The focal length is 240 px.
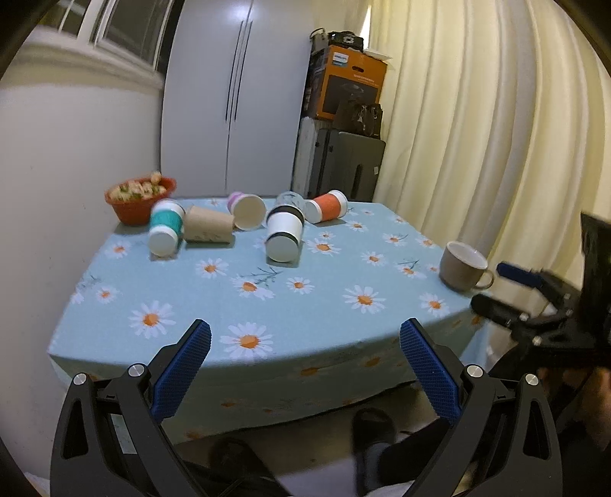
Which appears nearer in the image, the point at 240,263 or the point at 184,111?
the point at 240,263

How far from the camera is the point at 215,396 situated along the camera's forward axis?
0.806ft

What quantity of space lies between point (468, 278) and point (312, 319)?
31.2 cm

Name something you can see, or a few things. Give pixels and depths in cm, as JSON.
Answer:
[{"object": "blue daisy tablecloth", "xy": [267, 306], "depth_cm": 30.9}, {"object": "beige mug", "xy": [462, 270], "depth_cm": 37.3}]

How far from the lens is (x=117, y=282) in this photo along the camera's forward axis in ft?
0.921

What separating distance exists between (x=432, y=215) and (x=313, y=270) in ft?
3.223

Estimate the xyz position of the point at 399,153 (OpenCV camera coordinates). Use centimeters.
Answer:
(55.7, -61.1, 124.0)

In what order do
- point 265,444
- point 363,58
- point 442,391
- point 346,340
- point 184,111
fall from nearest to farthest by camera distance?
point 442,391
point 346,340
point 265,444
point 363,58
point 184,111

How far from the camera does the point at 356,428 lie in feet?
1.614

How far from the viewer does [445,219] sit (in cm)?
103.2

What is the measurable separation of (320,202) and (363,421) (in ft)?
1.886

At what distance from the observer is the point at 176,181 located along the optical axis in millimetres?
1490

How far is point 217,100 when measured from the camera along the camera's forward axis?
1274 millimetres

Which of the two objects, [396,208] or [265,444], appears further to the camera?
[396,208]

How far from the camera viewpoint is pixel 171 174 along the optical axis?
1.445m

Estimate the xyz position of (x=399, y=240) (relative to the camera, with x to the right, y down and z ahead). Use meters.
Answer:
(0.233, -0.039, 0.557)

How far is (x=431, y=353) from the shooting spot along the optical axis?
0.077 meters

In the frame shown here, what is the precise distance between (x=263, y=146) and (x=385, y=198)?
0.938m
